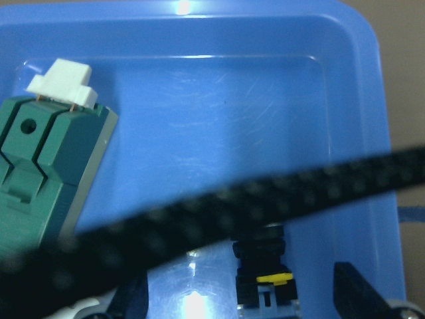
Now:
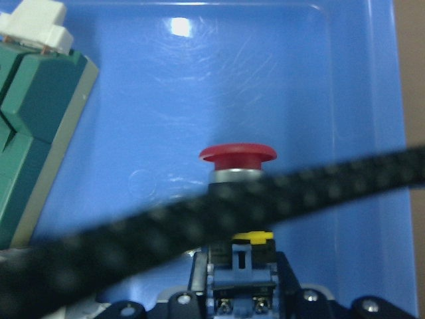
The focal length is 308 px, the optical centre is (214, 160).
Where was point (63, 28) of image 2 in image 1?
[89, 88]
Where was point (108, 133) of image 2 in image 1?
[127, 174]
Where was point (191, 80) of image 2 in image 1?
[201, 125]
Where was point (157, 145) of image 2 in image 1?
[171, 184]
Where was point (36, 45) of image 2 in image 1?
[65, 102]
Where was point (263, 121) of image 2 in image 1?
[267, 161]
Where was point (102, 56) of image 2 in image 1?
[121, 105]
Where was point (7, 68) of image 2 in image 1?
[42, 125]
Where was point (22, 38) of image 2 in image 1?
[54, 97]
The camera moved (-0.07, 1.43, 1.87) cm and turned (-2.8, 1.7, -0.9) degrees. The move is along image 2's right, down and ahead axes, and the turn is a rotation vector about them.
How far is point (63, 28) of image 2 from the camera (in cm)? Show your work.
In image 1: (89, 88)
Lens distortion: small
Without the rotation = (89, 88) rotated by (2.8, -1.7, 0.9) degrees = (78, 69)
Parallax in y = 69 - 28 = 41 px
Pixels from centre = 69 - 160 = -91 px
Depth = (focal length * move down - pixels from centre * move ahead) / parallax = (308 * 1.43 - (-91) * 1.87) / 41 = (440.44 - (-170.17)) / 41 = 610.61 / 41 = 14.9 cm
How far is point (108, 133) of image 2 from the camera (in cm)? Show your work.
In image 1: (127, 174)
Lens distortion: small
Without the rotation = (127, 174) rotated by (2.8, -1.7, 0.9) degrees = (117, 158)
Parallax in y = 158 - 133 = 25 px
Pixels from centre = 158 - 160 = -2 px
Depth = (focal length * move down - pixels from centre * move ahead) / parallax = (308 * 1.43 - (-2) * 1.87) / 25 = (440.44 - (-3.74)) / 25 = 444.18 / 25 = 17.8 cm
